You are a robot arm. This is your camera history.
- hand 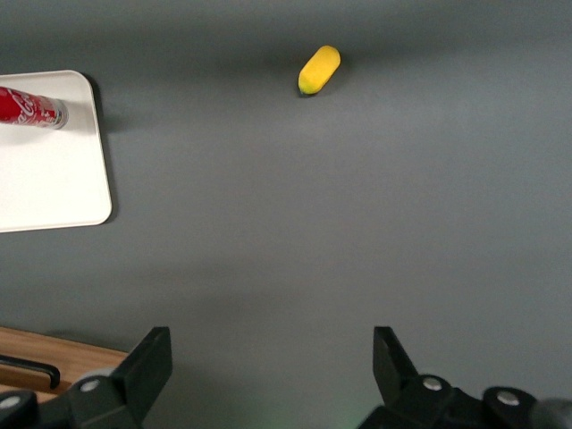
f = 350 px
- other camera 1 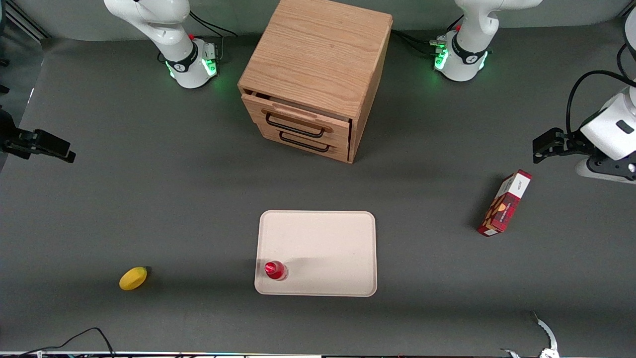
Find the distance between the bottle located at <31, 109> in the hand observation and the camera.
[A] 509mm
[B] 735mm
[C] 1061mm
[A]
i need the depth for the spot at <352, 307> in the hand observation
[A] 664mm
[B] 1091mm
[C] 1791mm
[A]
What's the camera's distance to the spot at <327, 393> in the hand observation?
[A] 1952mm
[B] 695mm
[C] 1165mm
[B]
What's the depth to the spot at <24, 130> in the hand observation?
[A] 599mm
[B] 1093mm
[A]
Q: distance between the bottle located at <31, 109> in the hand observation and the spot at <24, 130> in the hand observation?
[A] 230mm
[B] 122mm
[B]
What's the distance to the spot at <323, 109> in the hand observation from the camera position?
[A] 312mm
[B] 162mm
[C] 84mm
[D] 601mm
[D]
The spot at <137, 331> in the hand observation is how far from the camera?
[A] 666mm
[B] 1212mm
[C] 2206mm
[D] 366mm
[A]
